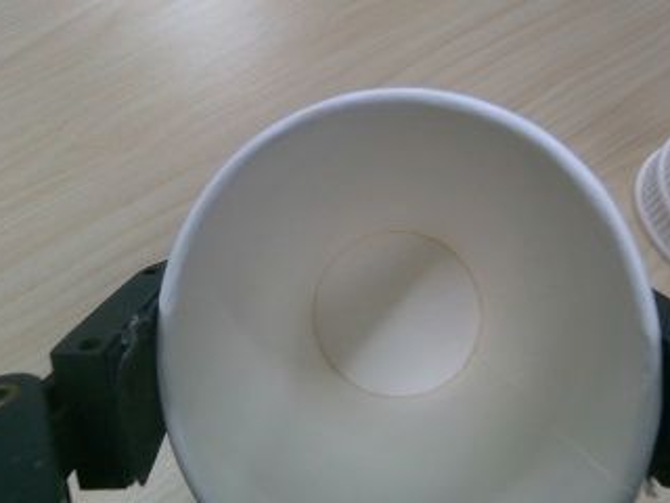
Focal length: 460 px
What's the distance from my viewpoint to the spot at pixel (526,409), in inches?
3.2in

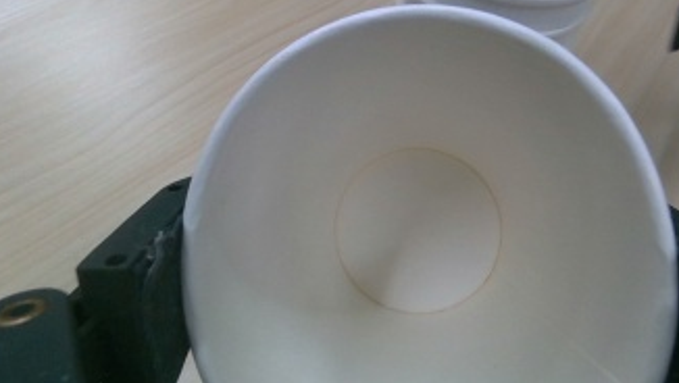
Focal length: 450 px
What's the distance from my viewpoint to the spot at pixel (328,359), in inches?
3.7in

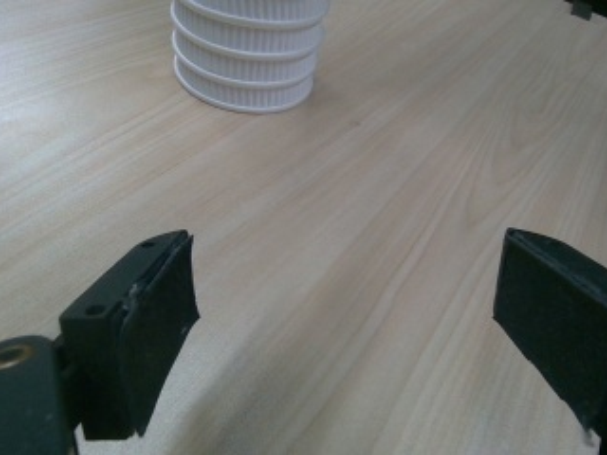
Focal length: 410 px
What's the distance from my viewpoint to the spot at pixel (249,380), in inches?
5.1in

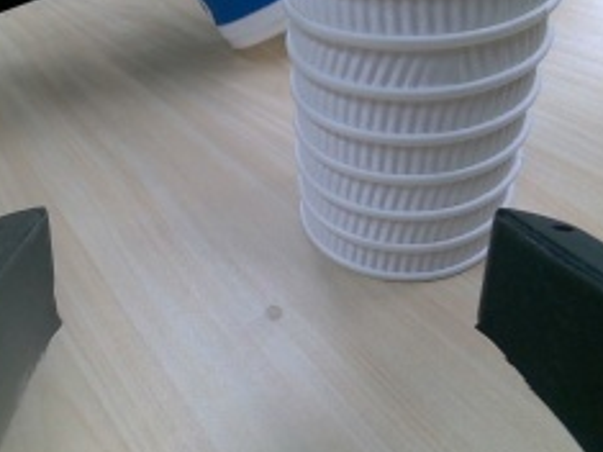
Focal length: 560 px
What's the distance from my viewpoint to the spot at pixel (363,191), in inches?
7.2in

